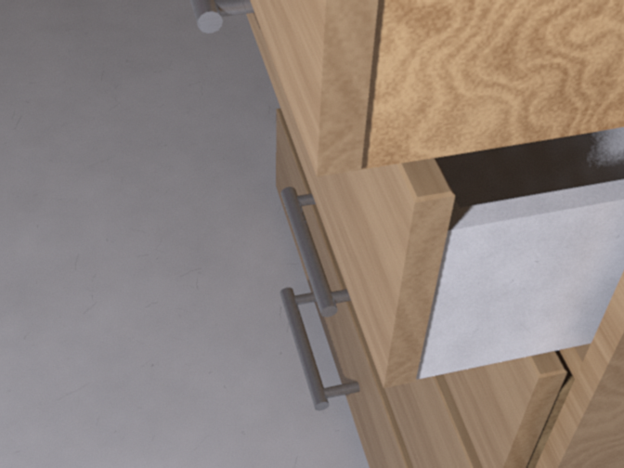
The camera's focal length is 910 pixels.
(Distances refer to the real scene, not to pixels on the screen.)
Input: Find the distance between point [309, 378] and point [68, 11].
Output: 61.7 cm.
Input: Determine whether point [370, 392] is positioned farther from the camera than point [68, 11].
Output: No.
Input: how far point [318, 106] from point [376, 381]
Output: 41.1 cm.
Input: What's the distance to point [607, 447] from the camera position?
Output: 37.1 cm.
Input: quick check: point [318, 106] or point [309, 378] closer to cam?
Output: Point [318, 106].
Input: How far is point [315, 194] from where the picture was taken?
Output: 38.3 cm.
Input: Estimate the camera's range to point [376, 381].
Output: 60.8 cm.
